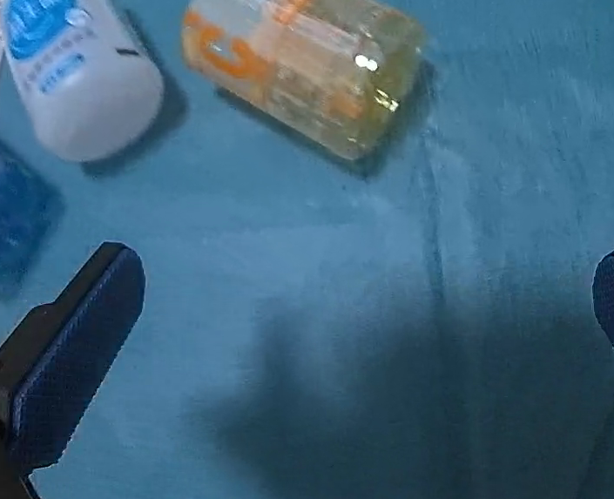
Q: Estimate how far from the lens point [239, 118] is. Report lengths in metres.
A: Somewhere near 0.230 metres.
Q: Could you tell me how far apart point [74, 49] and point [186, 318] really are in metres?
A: They're about 0.115 metres apart.
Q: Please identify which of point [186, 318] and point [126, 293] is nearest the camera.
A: I'd say point [126, 293].
